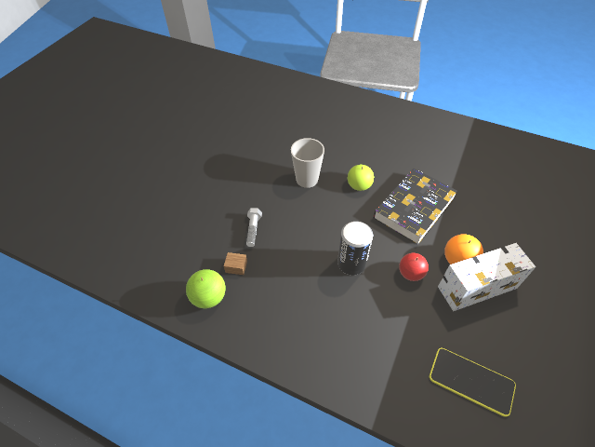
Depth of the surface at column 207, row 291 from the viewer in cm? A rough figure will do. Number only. 84
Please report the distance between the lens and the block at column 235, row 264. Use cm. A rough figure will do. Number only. 93
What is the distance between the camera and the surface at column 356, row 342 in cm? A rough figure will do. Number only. 84
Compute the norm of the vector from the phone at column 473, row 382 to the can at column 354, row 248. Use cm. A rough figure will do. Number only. 34
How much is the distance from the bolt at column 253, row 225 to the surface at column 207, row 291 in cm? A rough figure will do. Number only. 22
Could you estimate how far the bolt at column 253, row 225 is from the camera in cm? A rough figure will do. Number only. 99
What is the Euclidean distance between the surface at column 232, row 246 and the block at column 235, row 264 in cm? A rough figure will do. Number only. 7
